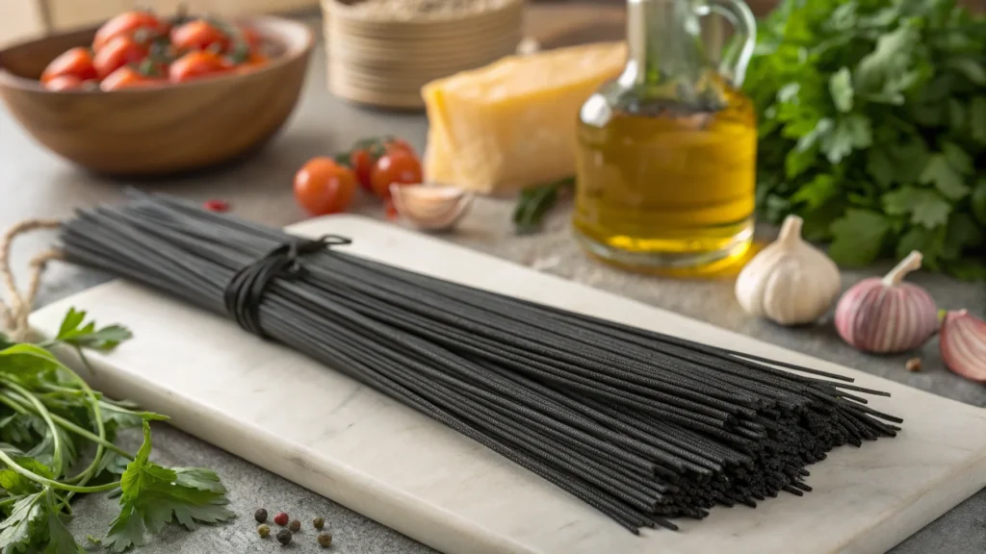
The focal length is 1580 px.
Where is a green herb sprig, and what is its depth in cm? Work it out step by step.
Position in the image: (537, 205)
Edges: (514, 228), (574, 177)
Size in pixels = sqrt((574 - 514)^2 + (228 - 177)^2) = 79 px
Physical size ≈ 3.4 cm
Distance = focal length * physical size / size in pixels = 1580 * 3.4 / 79 = 68.0 cm
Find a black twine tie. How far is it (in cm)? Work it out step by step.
Position in the image: (266, 271)
Edges: (229, 313), (337, 235)
Size in pixels = sqrt((337 - 229)^2 + (313 - 235)^2) = 133 px
Physical size ≈ 4.7 cm
Distance = focal length * physical size / size in pixels = 1580 * 4.7 / 133 = 55.8 cm
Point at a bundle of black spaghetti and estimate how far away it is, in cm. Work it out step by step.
Position in the image: (504, 366)
Edges: (66, 225), (895, 432)
Size in pixels = sqrt((895 - 66)^2 + (432 - 225)^2) = 854 px
Physical size ≈ 26.9 cm
Distance = focal length * physical size / size in pixels = 1580 * 26.9 / 854 = 49.8 cm
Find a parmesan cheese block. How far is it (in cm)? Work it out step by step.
Position in the image: (514, 117)
Edges: (425, 168), (624, 54)
Size in pixels = sqrt((624 - 425)^2 + (168 - 54)^2) = 229 px
Physical size ≈ 10.3 cm
Distance = focal length * physical size / size in pixels = 1580 * 10.3 / 229 = 71.1 cm
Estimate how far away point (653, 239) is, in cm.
61.8
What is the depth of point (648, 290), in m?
0.615
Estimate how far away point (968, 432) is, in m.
0.493
